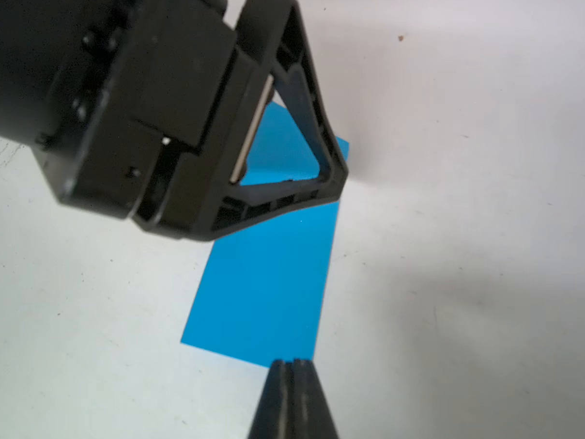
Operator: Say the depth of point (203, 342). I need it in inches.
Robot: 6.5
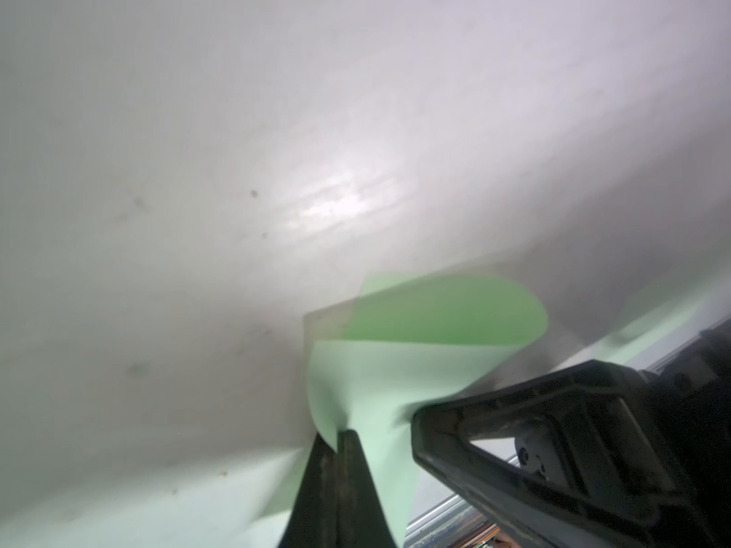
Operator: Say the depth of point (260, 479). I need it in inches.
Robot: 3.8
